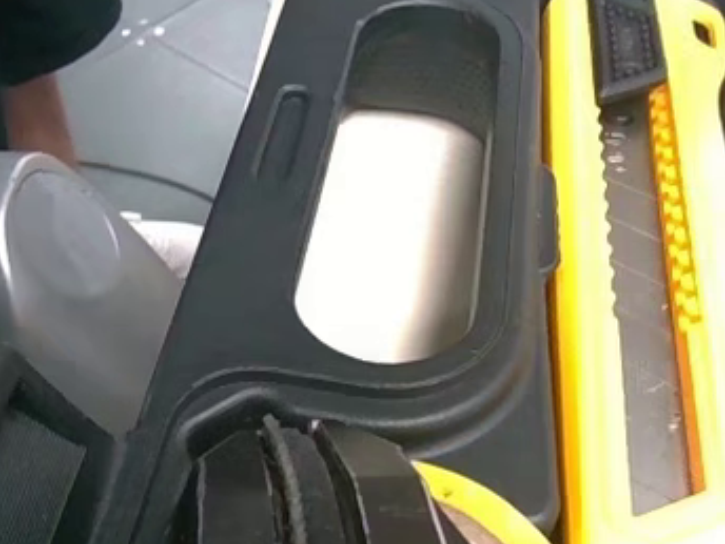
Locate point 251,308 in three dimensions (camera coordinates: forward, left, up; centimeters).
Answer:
(11.5, 1.6, -0.5)

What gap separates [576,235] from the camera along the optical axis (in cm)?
13.3

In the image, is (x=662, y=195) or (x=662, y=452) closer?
(x=662, y=452)

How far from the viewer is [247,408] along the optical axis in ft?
0.348

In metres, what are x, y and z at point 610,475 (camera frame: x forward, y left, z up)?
(0.108, -0.031, -0.026)

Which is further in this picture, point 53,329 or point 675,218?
point 53,329

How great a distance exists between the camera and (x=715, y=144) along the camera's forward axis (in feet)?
0.486

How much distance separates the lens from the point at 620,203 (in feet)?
0.470

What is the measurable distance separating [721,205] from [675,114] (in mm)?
22

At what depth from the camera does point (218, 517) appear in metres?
0.067

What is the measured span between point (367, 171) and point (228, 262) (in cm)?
4.2

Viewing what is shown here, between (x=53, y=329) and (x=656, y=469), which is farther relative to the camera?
(x=53, y=329)

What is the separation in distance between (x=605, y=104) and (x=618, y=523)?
0.082m

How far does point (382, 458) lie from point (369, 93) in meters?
0.097

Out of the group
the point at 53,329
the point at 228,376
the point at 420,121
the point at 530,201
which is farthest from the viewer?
the point at 53,329

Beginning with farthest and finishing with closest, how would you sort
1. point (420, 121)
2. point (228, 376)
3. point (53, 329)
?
point (53, 329), point (420, 121), point (228, 376)

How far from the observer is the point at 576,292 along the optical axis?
0.126 meters

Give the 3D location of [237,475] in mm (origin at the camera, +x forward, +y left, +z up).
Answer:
(74, 12, -19)

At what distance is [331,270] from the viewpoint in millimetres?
138

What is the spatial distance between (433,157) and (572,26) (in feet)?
0.127

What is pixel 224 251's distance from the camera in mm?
121

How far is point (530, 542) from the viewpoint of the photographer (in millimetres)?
93
